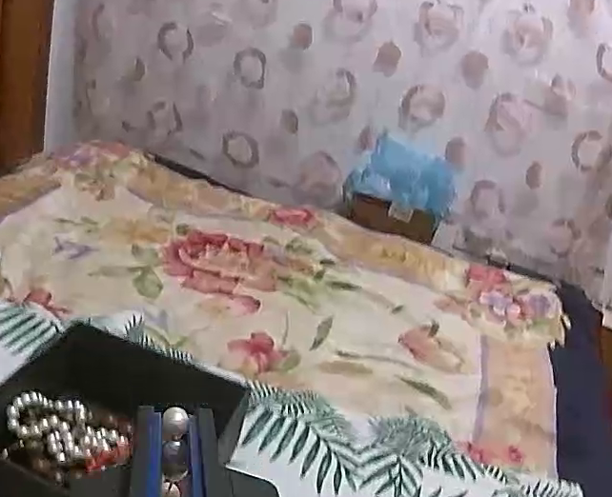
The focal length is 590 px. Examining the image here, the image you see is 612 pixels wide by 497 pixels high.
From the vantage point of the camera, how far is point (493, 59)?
1.919 metres

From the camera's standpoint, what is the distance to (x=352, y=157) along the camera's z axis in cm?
216.2

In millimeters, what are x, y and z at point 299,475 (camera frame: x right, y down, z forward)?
(0, 150, 371)

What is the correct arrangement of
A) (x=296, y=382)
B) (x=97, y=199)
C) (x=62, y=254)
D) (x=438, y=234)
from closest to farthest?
(x=296, y=382)
(x=62, y=254)
(x=97, y=199)
(x=438, y=234)

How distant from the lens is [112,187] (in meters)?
1.404

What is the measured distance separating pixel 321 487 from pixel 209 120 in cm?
200.2

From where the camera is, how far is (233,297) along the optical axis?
3.640 feet

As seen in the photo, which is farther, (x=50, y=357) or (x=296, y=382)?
(x=296, y=382)

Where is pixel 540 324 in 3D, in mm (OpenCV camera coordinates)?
(557, 165, 1293)

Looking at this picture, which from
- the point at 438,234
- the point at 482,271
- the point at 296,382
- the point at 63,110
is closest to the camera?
the point at 296,382

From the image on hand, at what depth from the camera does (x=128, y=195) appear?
1.397 m

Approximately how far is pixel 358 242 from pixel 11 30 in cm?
102.9

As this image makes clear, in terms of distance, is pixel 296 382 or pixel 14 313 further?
pixel 296 382

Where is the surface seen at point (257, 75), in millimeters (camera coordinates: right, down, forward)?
(-161, -641, 2116)

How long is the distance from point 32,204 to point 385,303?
0.788 m

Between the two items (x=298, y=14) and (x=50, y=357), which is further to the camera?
(x=298, y=14)

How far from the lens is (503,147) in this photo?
2.000 meters

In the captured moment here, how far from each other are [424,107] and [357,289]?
3.422 feet

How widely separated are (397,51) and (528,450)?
58.89 inches

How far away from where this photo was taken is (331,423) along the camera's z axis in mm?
829

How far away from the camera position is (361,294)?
1.233 m

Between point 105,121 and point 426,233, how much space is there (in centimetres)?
137.6

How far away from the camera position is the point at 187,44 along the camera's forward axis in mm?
2127
